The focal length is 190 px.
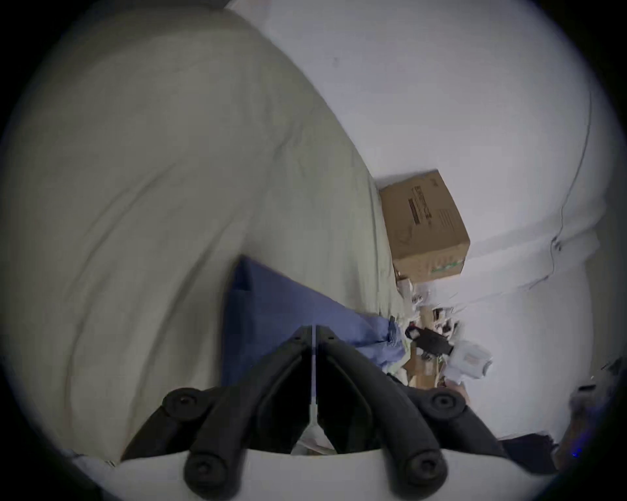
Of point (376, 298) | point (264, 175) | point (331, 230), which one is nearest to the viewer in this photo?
point (264, 175)

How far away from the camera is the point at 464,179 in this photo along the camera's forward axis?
42.35 inches

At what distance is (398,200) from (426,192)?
204 mm

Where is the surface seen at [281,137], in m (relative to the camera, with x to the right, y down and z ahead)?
(-0.062, -0.218, 0.307)

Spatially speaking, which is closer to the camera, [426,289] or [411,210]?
[411,210]

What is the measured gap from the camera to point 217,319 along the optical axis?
0.465 feet

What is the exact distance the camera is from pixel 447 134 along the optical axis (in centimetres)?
80.8

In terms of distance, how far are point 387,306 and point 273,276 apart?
60.6 cm

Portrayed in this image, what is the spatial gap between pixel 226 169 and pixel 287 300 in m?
0.173

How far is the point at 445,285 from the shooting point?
6.310 feet

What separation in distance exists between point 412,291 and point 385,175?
2.816 ft

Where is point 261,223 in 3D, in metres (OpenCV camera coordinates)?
(-0.063, -0.034, 0.219)

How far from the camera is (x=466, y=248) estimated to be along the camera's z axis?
85.1 cm

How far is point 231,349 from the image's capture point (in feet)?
0.468

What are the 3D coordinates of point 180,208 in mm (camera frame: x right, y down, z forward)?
(-118, -38, 134)

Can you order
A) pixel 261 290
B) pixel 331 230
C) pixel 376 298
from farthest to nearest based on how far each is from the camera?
pixel 376 298 > pixel 331 230 > pixel 261 290

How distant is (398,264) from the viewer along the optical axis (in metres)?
1.066

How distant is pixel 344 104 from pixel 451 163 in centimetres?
86.1

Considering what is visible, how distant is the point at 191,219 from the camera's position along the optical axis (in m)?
0.142

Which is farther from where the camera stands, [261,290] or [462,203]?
[462,203]

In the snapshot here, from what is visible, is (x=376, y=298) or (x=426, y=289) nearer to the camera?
(x=376, y=298)

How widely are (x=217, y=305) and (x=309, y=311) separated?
0.133 m

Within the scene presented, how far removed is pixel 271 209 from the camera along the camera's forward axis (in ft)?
0.792
